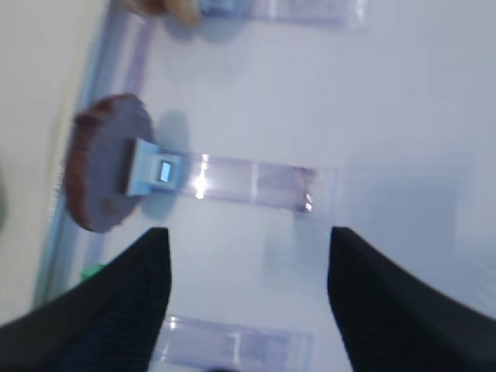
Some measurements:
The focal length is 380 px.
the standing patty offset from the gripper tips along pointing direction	0.100 metres
